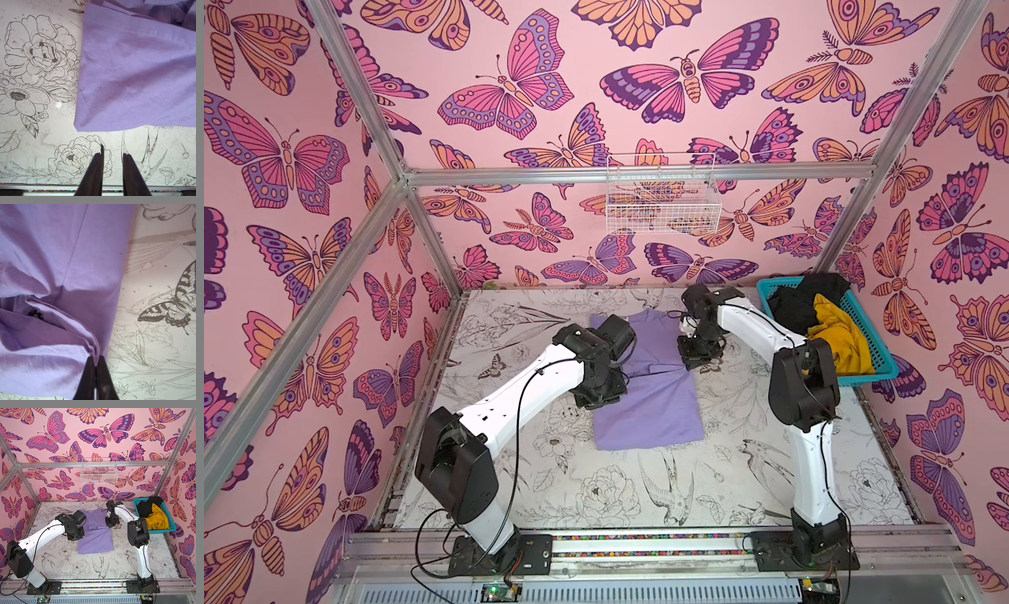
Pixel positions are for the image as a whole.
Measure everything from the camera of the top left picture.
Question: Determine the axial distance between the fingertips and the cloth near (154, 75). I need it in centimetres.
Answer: 12.8 centimetres

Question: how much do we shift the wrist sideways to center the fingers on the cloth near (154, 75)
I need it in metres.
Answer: right 0.064 metres

